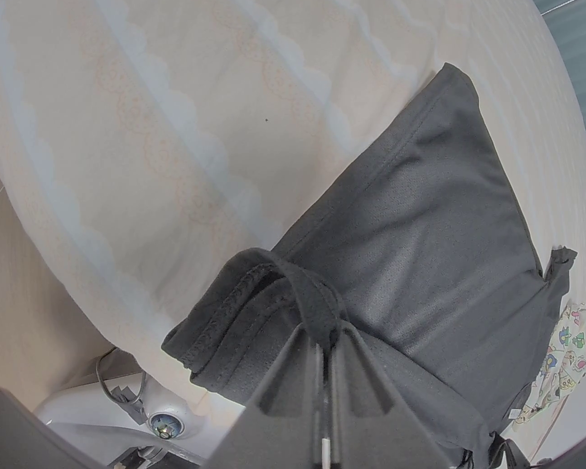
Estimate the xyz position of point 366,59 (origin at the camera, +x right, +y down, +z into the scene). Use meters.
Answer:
(0.051, -0.126, 0.137)

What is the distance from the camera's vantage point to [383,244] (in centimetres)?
13.9

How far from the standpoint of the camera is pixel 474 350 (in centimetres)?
19.6

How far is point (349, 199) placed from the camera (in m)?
0.13

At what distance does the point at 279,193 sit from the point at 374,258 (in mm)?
69

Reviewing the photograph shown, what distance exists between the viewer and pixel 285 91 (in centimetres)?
12.3

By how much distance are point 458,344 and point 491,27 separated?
0.45 meters

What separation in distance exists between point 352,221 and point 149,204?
0.11 meters

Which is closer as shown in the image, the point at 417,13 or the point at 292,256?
the point at 292,256

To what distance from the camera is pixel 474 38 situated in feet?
0.59

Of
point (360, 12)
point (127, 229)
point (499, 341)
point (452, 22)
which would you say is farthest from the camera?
point (499, 341)

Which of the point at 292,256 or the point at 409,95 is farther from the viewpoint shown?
the point at 409,95

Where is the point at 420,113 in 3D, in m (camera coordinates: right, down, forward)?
(0.089, -0.083, 0.136)

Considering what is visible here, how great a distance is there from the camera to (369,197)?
132 mm

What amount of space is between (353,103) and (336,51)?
0.132 feet

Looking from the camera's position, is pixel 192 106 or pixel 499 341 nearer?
pixel 192 106

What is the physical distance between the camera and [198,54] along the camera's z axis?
107 millimetres

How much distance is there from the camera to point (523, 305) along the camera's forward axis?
22.8 centimetres

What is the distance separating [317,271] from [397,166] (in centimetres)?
8.2

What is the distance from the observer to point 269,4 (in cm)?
11.4

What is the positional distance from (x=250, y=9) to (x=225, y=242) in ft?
0.48

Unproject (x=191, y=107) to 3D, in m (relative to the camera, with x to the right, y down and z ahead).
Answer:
(-0.055, -0.065, 0.110)

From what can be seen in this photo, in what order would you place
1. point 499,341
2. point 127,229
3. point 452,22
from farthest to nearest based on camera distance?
point 499,341, point 452,22, point 127,229
